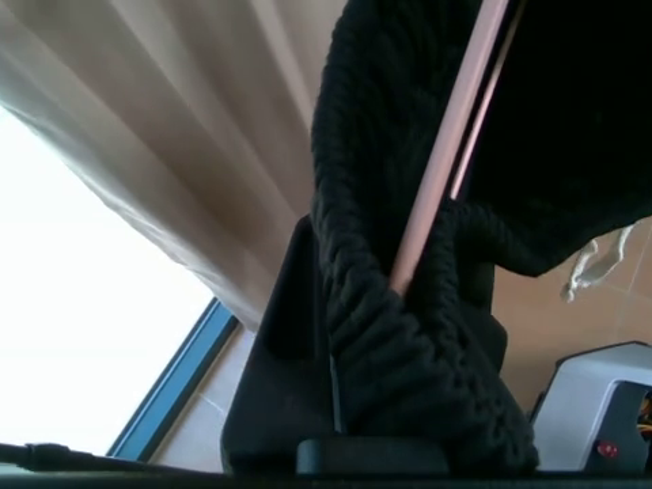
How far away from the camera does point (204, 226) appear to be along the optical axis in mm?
906

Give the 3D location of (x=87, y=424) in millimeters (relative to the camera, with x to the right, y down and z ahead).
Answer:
(-640, 484, 1167)

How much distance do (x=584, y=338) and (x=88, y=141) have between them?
119.2cm

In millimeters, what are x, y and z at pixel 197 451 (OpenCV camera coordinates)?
(-367, 593, 1252)

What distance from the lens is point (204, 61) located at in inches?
30.33

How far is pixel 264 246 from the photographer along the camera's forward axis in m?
1.095

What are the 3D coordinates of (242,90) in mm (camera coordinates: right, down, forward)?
(-164, -303, 867)

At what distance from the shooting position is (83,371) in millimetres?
1107

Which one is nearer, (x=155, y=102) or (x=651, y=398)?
(x=155, y=102)

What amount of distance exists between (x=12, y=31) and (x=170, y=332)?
0.971 m

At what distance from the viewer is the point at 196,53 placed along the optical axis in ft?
2.459

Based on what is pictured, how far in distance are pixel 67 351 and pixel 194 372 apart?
374mm

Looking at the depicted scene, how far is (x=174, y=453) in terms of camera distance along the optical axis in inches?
50.00

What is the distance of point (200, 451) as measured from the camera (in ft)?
4.101

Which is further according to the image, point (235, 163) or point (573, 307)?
point (573, 307)

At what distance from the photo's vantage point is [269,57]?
850 millimetres

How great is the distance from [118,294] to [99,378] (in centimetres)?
23.9

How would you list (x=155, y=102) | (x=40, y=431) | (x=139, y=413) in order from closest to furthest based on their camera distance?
1. (x=155, y=102)
2. (x=40, y=431)
3. (x=139, y=413)

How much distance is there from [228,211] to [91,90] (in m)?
0.378

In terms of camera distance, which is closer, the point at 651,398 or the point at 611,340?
the point at 651,398

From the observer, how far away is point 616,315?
3.767ft

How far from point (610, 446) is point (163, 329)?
1124 mm

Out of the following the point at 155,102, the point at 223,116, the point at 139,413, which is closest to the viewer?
the point at 155,102
